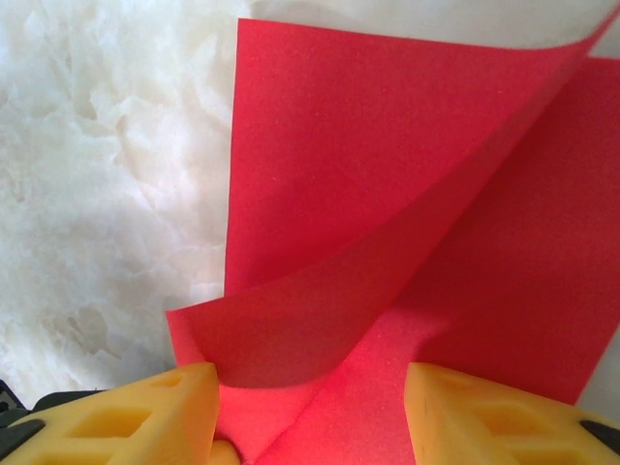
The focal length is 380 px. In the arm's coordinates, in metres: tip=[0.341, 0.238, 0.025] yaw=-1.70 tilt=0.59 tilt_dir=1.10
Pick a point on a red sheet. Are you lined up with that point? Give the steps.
Red sheet: pixel (369, 138)
Spot straight below the gripper: (321, 371)
Gap right in the picture ~ 0.009 m
Gap up in the picture ~ 0.058 m
Picture right, in the arm's axes = (cos(yaw), sin(yaw)) = (cos(-1.70), sin(-1.70)) = (-0.129, -0.992)
Picture up, in the arm's axes = (-sin(yaw), cos(yaw)) = (0.992, -0.129)
Move = gap right * picture right + gap up * picture up = 0.009 * (-0.129, -0.992) + 0.058 * (0.992, -0.129) = (0.056, -0.016) m
New position = tip + move = (0.341, 0.238) + (0.056, -0.016) = (0.397, 0.222) m
Length of the move = sqrt(0.056**2 + (-0.016)**2) = 0.058 m
Lined up (within 0.02 m)? 0.058 >= 0.02, so no
